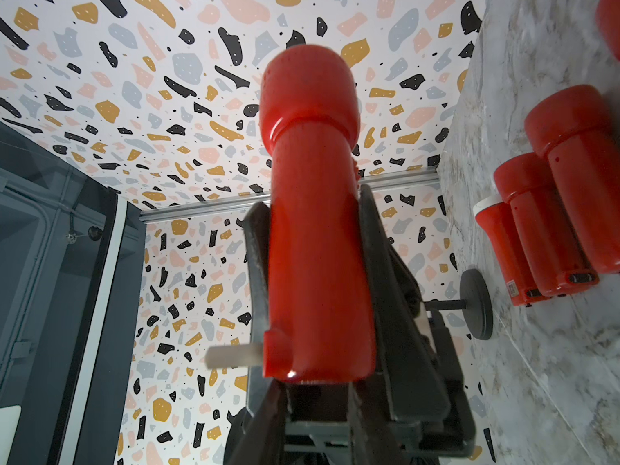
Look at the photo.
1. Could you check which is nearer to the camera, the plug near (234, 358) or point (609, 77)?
The plug near (234, 358).
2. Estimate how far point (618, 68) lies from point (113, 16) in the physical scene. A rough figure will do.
585 millimetres.
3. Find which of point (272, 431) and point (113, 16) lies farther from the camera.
Point (113, 16).
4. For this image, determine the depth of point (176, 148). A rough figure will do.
672 millimetres.
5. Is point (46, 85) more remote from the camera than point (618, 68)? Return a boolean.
True
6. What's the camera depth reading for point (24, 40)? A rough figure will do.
449 millimetres.
